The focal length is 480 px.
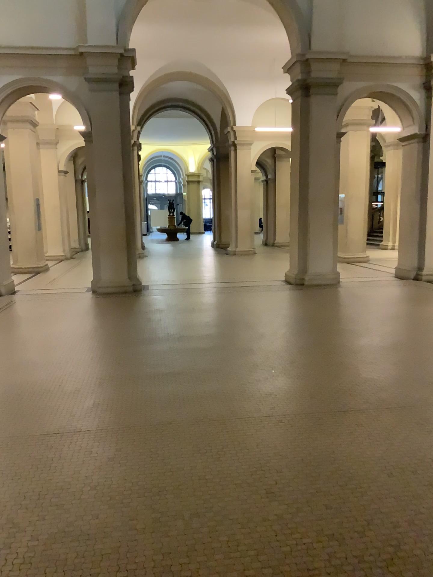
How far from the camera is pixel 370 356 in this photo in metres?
4.87

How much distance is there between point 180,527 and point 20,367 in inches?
117

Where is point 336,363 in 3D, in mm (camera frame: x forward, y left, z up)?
(4738, -1193, -800)

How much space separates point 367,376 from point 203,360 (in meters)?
1.60

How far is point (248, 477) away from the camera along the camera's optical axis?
281cm

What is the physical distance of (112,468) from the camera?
9.54 ft

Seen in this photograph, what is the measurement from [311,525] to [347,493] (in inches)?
13.9

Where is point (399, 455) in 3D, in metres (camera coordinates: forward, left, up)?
(3.02, -1.16, -1.09)

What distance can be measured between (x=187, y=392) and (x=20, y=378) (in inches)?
63.1

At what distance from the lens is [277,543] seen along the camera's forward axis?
2.26m

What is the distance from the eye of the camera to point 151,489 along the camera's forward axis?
2.69 m

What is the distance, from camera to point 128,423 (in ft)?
11.6

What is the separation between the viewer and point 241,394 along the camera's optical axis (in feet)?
13.4

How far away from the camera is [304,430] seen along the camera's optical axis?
340 cm

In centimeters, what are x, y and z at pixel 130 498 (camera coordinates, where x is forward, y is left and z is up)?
(261, 46, -118)

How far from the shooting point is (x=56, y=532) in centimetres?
234

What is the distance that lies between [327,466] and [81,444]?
1.62 metres
